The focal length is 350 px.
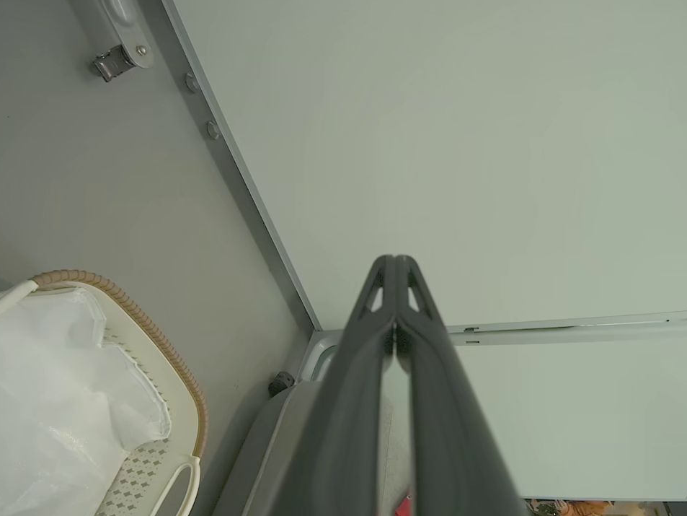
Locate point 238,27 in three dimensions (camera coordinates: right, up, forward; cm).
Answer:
(-17.0, 37.5, 57.1)

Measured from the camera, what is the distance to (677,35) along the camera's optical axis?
1.392 ft

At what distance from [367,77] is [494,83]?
0.206 metres

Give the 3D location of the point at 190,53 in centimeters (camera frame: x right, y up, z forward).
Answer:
(-26.2, 35.2, 61.6)

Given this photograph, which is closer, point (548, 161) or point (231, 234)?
point (548, 161)

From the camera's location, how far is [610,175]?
0.567 meters

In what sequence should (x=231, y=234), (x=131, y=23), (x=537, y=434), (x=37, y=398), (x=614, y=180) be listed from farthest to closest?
(x=537, y=434) → (x=231, y=234) → (x=614, y=180) → (x=131, y=23) → (x=37, y=398)

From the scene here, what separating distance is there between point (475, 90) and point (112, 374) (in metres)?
0.650

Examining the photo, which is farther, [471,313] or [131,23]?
[471,313]

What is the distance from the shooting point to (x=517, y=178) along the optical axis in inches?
24.12

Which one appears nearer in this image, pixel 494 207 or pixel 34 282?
pixel 34 282

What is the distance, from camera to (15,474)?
36.6 cm

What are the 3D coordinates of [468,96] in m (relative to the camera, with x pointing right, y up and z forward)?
(0.206, 0.267, 0.550)

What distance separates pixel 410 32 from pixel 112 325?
56.0 centimetres

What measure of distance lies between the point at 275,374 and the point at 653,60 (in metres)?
0.961

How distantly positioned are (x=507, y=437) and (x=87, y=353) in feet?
3.842

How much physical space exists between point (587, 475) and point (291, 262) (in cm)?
129.3

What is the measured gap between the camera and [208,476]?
671mm

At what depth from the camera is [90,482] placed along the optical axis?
430mm

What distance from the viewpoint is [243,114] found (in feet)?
2.161

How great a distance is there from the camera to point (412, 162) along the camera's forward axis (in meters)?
0.640

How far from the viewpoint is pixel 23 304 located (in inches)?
13.94

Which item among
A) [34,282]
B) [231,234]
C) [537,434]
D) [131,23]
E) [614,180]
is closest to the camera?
[34,282]
